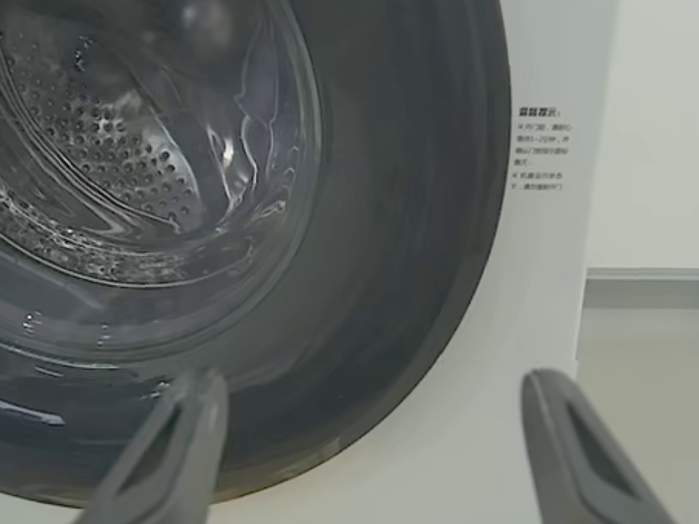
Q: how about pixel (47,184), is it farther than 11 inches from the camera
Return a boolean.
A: true
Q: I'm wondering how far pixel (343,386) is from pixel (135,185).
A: approx. 7.3 inches
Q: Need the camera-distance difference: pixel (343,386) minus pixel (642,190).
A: approx. -26.4 inches
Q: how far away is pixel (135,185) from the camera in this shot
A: approx. 19.2 inches
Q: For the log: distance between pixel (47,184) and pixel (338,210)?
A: approx. 7.8 inches
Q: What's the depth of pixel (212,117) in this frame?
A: approx. 18.0 inches
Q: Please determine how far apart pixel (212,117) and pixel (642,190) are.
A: approx. 32.0 inches
